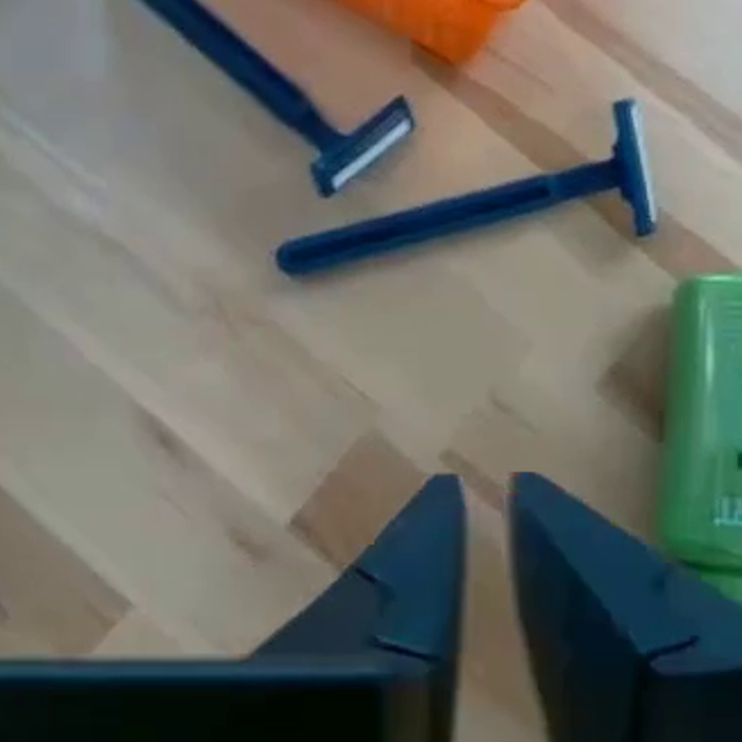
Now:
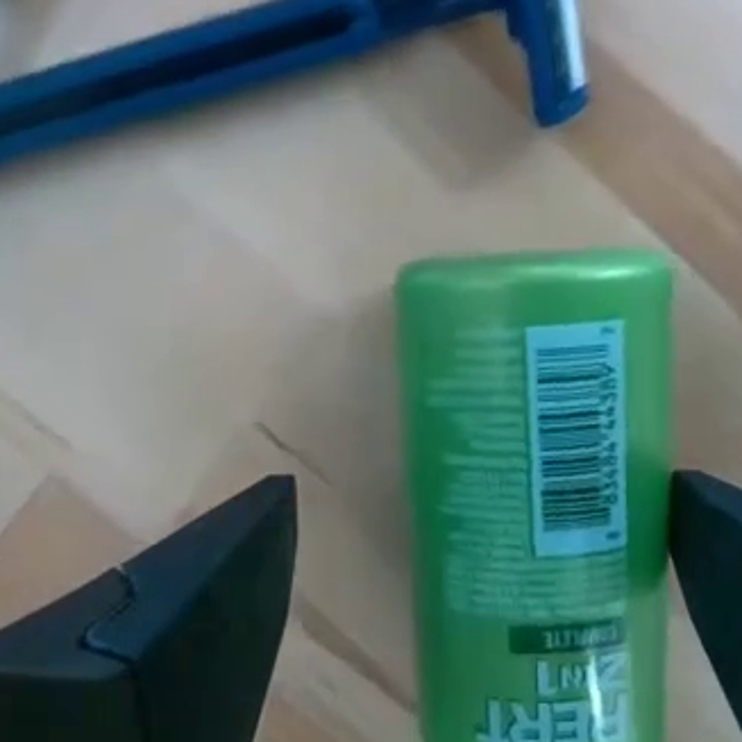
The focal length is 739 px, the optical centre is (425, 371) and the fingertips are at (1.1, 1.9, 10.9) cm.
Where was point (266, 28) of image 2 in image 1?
[510, 194]
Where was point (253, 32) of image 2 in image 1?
[503, 194]
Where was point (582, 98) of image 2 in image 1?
[653, 228]
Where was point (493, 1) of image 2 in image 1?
[613, 183]
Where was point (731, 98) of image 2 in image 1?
[723, 230]
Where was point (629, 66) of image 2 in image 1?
[673, 216]
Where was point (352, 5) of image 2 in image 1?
[549, 184]
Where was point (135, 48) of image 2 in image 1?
[441, 203]
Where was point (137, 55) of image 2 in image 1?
[443, 205]
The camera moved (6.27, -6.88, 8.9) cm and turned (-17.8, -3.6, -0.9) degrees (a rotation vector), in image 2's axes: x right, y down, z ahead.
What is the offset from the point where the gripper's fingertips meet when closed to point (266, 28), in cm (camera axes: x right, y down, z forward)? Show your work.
Same point in image 1: (510, 194)
Lens distortion: small
With the camera's turn undone = (510, 194) rotated by (17.8, 3.6, 0.9) degrees = (578, -79)
Parallax in x = 578 - 266 = 312 px
Pixels from centre = 578 - 425 = 153 px
Depth = (focal length * move right - pixels from centre * move ahead) / parallax = (739 * 6.27 - 153 * 8.9) / 312 = (4633.53 - 1361.7) / 312 = 3271.83 / 312 = 10.5 cm
Right of the camera = (x - centre x) * depth / focal length = (266 - 425) * 10.5 / 739 = -2.3 cm
Down from the camera = (y - centre y) * depth / focal length = (28 - 371) * 10.5 / 739 = -4.9 cm
From the fingertips = (right, down, depth) - fingertips = (-2.3, -4.9, 10.5) - (1.1, 1.9, 10.9) = (-3.4, -6.8, -0.4) cm
Would the fingertips close on that exact spot? no
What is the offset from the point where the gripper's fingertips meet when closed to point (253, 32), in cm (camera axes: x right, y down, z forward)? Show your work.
Same point in image 1: (503, 194)
Lens distortion: small
With the camera's turn undone = (503, 194) rotated by (17.8, 3.6, 0.9) degrees = (570, -79)
Parallax in x = 570 - 253 = 317 px
Pixels from centre = 570 - 425 = 145 px
Depth = (focal length * move right - pixels from centre * move ahead) / parallax = (739 * 6.27 - 145 * 8.9) / 317 = (4633.53 - 1290.5) / 317 = 3343.03 / 317 = 10.5 cm
Right of the camera = (x - centre x) * depth / focal length = (253 - 425) * 10.5 / 739 = -2.4 cm
Down from the camera = (y - centre y) * depth / focal length = (32 - 371) * 10.5 / 739 = -4.8 cm
From the fingertips = (right, down, depth) - fingertips = (-2.4, -4.8, 10.5) - (1.1, 1.9, 10.9) = (-3.5, -6.7, -0.4) cm
Would the fingertips close on that exact spot? no
